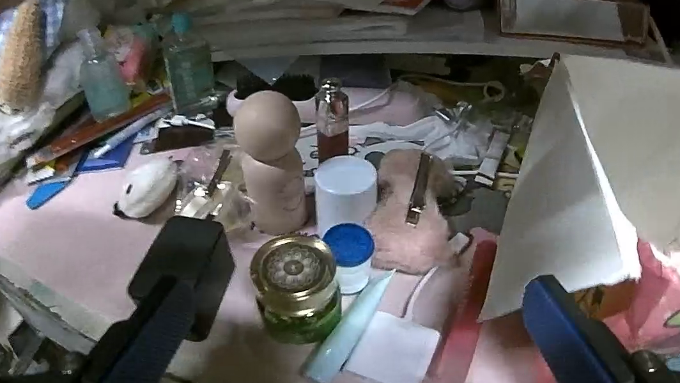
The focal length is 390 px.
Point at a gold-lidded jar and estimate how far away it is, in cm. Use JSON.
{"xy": [297, 293], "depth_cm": 17.9}
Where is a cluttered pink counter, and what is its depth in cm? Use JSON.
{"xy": [92, 249], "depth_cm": 24.6}
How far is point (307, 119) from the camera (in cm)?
37.6
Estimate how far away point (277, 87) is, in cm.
37.1
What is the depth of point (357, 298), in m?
0.22
